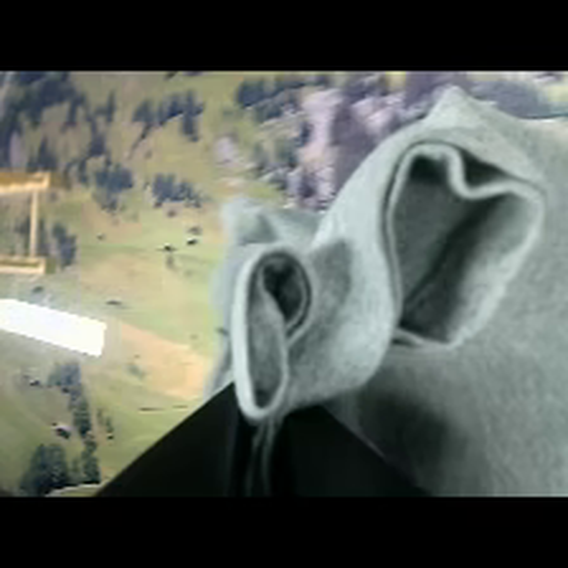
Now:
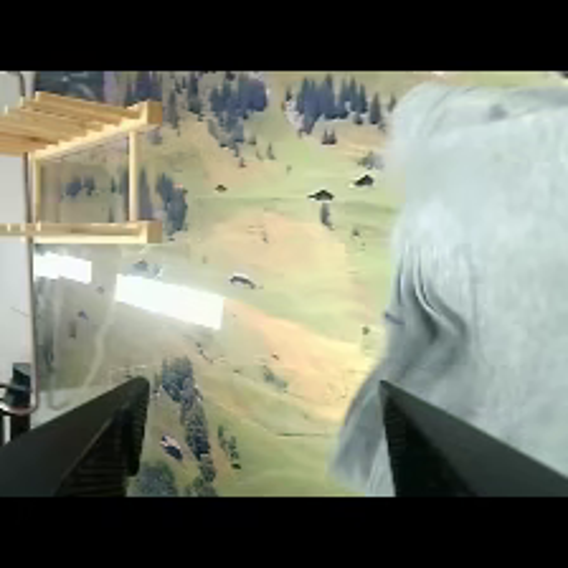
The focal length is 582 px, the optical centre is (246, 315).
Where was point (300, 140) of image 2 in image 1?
[154, 212]
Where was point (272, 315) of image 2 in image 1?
[136, 328]
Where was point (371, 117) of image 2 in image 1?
[196, 204]
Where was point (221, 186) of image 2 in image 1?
[101, 236]
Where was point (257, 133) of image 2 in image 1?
[126, 203]
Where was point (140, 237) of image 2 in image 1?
[39, 268]
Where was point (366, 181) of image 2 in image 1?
[193, 242]
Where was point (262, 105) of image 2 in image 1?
[129, 185]
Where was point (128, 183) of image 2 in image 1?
[29, 228]
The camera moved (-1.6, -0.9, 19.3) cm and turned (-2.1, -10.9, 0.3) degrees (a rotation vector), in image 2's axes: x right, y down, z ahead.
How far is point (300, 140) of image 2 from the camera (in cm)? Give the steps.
Same point in image 1: (154, 212)
Lens distortion: small
With the camera's turn undone = (154, 212) rotated by (2.1, 10.9, -0.3) degrees = (265, 191)
Shift in y = 191 - 140 = 51 px
Pixels from centre = 191 - 315 = -124 px
Depth = (focal length * move down - pixels from centre * move ahead) / shift = (582 * (-0.9) - (-124) * 19.3) / 51 = (-523.8 - (-2393.2)) / 51 = 1869.4 / 51 = 36.7 cm
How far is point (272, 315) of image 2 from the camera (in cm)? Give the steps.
Same point in image 1: (136, 328)
Lens distortion: small
With the camera's turn undone = (136, 328) rotated by (2.1, 10.9, -0.3) degrees = (248, 307)
Shift in x = 248 - 272 = -24 px
Pixels from centre = 248 - 246 = 2 px
Depth = (focal length * move right - pixels from centre * move ahead) / shift = (582 * (-1.6) - 2 * 19.3) / (-24) = (-931.2 - 38.6) / (-24) = -969.8 / (-24) = 40.4 cm
